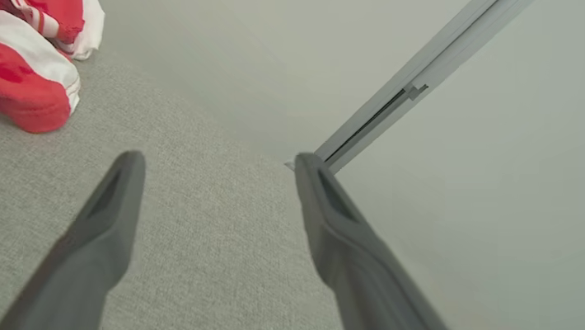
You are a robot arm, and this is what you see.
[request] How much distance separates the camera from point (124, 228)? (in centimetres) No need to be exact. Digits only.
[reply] 8
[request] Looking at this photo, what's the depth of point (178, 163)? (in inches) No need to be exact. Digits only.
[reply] 13
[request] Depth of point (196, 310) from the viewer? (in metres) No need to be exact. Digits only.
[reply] 0.24
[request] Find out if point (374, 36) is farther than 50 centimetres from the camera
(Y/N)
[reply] Y
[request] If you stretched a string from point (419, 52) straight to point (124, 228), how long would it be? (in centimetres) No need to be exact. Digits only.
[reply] 68
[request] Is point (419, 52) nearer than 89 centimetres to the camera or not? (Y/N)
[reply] Y
